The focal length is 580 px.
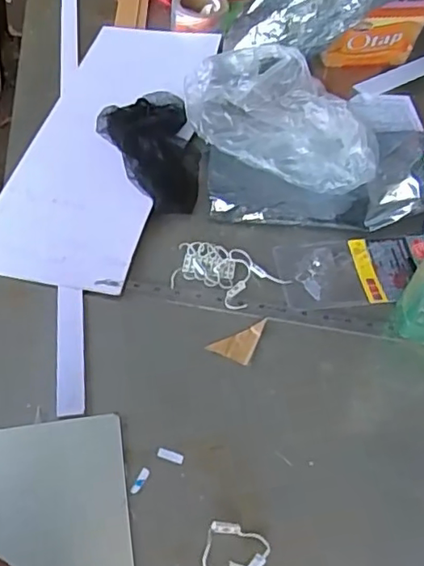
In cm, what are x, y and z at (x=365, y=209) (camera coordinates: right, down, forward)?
(20.8, -10.1, 79.0)

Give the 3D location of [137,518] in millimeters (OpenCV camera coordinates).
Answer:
(-69, 214, 546)

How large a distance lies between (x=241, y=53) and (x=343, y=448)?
545mm

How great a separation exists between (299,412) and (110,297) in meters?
0.250

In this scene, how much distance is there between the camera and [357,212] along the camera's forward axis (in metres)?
0.790

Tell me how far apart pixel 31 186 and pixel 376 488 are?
553 mm

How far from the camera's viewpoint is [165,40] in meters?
0.972

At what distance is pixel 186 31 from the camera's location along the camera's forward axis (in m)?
1.014

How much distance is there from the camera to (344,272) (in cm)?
72.8

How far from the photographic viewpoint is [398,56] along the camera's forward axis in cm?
101.8

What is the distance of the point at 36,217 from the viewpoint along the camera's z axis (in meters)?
0.736

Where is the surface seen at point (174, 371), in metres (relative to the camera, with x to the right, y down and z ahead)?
(-0.041, 0.095, 0.636)

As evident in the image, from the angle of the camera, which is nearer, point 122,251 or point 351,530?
point 351,530

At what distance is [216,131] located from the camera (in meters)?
0.813

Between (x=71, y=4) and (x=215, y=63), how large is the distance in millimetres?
414

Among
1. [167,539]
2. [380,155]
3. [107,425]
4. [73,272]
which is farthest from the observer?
[380,155]

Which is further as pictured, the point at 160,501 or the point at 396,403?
the point at 396,403

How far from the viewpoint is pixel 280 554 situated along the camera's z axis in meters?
0.542

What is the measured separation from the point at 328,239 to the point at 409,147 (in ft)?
0.638

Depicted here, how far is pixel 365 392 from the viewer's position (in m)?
0.645

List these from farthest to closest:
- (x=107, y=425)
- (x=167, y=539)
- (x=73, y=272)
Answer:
(x=73, y=272) > (x=107, y=425) > (x=167, y=539)

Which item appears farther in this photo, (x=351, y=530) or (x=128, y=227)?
(x=128, y=227)

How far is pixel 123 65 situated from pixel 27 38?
0.713 feet
